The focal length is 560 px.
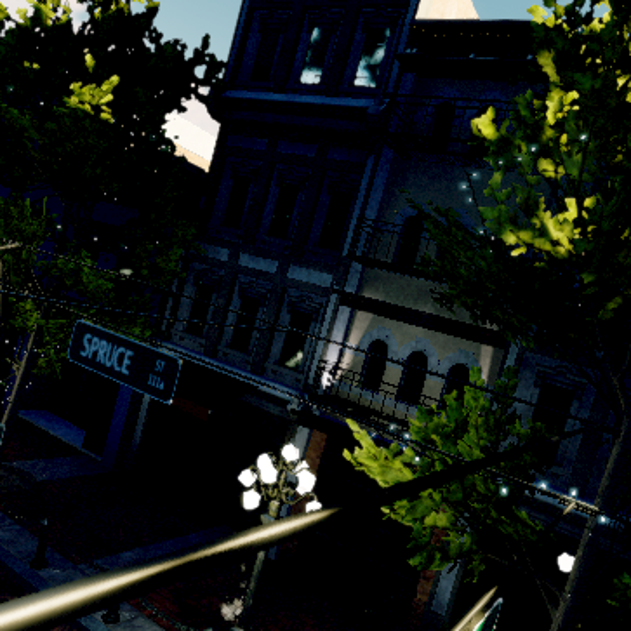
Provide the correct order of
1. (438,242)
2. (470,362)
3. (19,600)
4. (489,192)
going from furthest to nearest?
(470,362), (438,242), (489,192), (19,600)

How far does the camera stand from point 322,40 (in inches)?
558

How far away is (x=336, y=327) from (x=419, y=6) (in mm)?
7280

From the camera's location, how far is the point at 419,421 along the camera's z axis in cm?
545

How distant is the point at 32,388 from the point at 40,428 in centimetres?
172

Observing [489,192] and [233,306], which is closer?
[489,192]

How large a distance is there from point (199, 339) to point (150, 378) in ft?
30.2

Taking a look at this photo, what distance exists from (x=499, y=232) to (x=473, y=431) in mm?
3076

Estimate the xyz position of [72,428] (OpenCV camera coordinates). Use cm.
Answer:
(-735, 358, 1808)

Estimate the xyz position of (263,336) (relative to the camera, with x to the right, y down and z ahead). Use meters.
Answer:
(-1.16, 0.56, 13.70)

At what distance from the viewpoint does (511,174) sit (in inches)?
433

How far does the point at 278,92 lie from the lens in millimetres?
14450

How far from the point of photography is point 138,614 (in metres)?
9.39

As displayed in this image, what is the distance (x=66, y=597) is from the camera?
433mm

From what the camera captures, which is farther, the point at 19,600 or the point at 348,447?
the point at 348,447

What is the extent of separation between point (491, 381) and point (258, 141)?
8.81 metres

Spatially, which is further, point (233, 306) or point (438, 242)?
point (233, 306)

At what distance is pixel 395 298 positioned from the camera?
12100 mm

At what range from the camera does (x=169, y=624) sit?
9300 millimetres

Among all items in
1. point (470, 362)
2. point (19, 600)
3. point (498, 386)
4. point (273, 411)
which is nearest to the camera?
point (19, 600)

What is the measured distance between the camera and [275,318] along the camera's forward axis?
1365 centimetres

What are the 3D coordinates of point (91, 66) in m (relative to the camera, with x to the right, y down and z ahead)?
(-3.92, -4.42, 11.02)

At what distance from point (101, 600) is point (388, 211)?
12.4m
